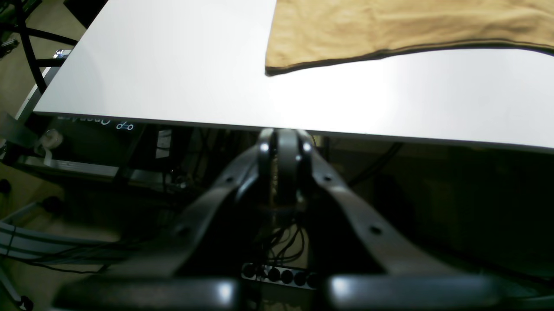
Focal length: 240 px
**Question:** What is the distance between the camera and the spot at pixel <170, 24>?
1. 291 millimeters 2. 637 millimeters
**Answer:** 1

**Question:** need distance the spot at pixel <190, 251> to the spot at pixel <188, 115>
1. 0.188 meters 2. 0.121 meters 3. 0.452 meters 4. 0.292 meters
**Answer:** 1

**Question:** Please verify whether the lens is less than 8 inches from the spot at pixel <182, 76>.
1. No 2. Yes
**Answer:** 1

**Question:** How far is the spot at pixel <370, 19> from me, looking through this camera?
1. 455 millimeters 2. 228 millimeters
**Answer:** 2

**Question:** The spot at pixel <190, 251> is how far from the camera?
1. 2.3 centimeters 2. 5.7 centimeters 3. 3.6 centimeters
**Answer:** 2

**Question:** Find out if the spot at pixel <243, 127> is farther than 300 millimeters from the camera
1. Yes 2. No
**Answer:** 2

